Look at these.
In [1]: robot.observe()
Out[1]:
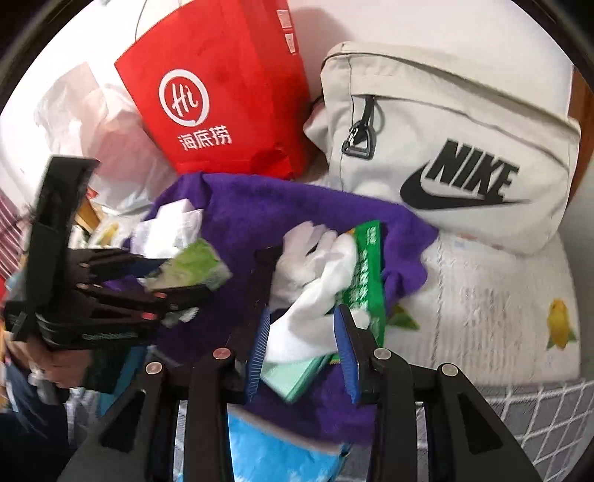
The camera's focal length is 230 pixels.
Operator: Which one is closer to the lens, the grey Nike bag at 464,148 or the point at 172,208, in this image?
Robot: the grey Nike bag at 464,148
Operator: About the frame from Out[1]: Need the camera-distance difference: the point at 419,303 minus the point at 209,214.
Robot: approx. -11cm
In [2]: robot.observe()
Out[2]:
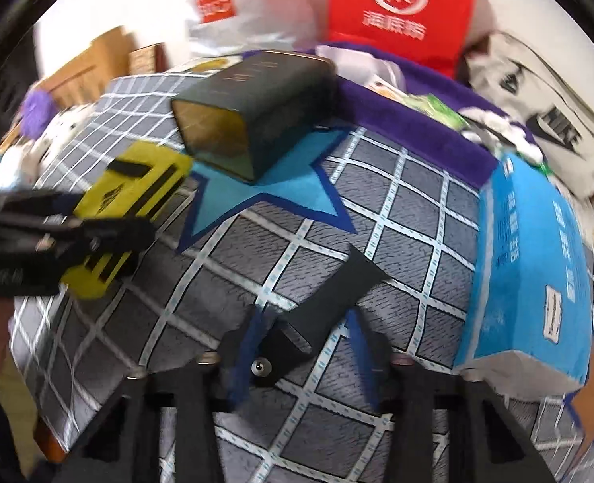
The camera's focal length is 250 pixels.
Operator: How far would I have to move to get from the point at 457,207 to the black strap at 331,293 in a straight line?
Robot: approx. 13cm
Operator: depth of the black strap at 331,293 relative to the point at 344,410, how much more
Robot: approx. 3cm
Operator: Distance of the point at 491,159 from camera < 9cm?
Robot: nope
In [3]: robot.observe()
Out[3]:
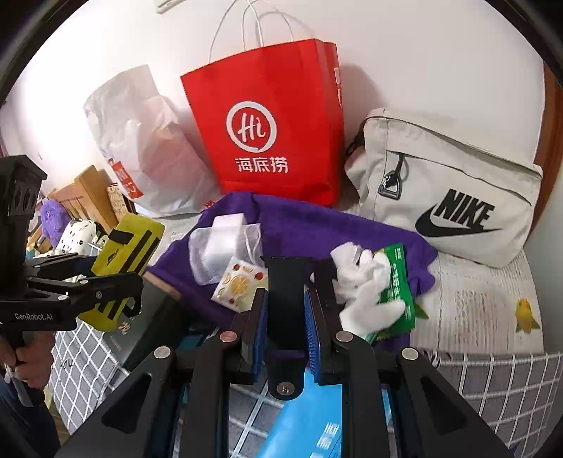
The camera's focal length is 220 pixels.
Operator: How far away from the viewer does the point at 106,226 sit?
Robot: approx. 75cm
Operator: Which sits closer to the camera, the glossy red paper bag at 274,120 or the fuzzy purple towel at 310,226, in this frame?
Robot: the glossy red paper bag
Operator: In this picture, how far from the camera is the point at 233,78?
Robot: approx. 23cm
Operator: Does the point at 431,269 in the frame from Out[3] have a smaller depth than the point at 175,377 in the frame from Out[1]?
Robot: nope
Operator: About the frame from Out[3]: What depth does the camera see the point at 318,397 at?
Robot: approx. 13cm
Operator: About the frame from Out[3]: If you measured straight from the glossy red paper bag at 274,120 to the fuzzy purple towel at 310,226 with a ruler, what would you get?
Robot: approx. 17cm
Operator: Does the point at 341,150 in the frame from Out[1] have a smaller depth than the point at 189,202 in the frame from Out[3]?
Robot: yep
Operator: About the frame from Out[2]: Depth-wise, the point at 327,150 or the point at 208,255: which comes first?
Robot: the point at 208,255
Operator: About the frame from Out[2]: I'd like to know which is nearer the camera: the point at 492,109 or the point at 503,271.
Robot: the point at 503,271
